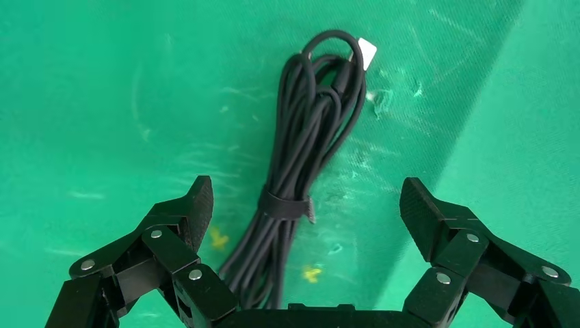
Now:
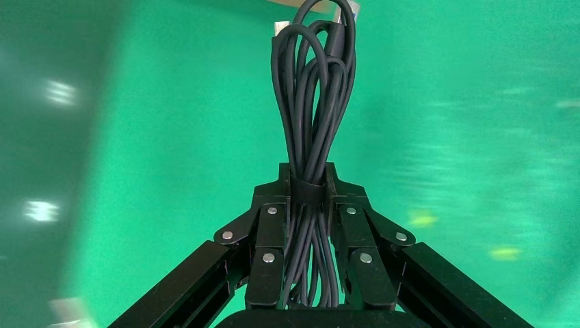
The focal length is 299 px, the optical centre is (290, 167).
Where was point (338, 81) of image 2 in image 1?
moved
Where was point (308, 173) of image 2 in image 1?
moved
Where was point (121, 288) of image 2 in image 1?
out of view
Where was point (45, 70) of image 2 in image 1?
out of view
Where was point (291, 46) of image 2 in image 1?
moved
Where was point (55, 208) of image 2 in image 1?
out of view
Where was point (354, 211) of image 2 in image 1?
on the gripper
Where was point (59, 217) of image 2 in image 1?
out of view
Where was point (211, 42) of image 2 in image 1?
out of view
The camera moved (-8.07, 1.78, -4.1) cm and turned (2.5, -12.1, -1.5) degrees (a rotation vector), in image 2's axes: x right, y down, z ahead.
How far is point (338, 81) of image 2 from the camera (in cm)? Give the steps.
Match in image 1: it moved, so can't triangulate
Depth ≈ 13.5 cm
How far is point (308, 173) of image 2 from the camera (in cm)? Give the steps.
Match in image 1: it moved, so can't triangulate
Depth ≈ 14.7 cm
